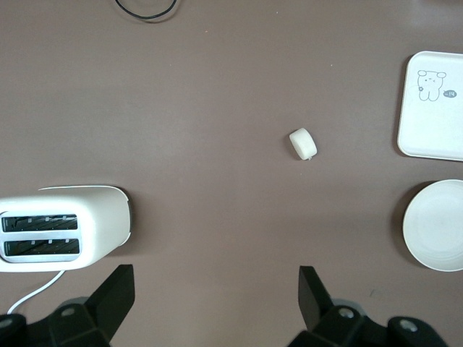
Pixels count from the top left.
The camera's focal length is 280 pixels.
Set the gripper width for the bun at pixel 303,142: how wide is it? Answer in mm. I'd put it at 40 mm.
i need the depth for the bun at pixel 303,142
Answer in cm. I'd say 56.5 cm.
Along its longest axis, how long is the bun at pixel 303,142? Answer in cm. Looks like 6.7 cm.
